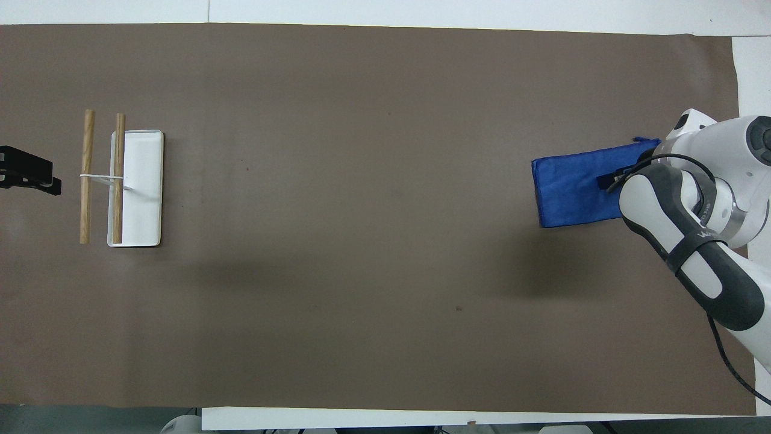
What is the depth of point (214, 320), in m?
0.827
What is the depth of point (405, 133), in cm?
86.6
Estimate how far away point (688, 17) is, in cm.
88.9
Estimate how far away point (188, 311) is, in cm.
82.6
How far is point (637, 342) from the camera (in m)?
0.836
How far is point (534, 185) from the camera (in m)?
0.855
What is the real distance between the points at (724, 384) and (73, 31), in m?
1.544
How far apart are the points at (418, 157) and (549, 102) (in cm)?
30.3
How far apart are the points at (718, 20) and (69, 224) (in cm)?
144.9
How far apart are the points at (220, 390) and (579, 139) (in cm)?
90.0
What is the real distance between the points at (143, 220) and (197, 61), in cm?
35.7
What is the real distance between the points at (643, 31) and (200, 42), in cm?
95.5
